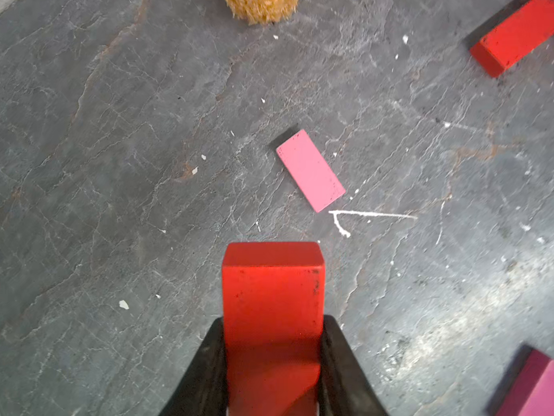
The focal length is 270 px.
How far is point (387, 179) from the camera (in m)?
0.220
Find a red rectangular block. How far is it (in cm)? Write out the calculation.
Pixel: (535, 23)
Edges: (508, 18), (532, 50)
Size in pixels = sqrt((532 - 508)^2 + (50 - 18)^2) = 40 px
Real size ≈ 3.0 cm
Distance from the camera = focal length * real size / size in pixels = 270 * 3.0 / 40 = 20.2 cm
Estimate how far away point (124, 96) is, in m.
0.259
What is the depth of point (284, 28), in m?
0.245
